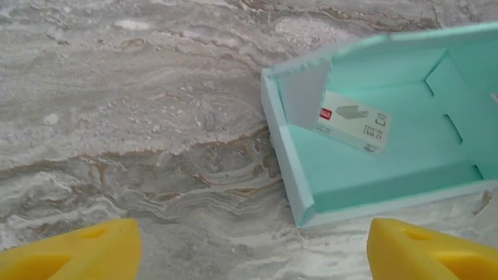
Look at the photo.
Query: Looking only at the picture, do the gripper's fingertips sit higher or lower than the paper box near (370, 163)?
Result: lower
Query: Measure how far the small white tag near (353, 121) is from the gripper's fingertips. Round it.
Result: 7 inches
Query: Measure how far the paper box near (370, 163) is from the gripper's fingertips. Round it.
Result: 7 inches
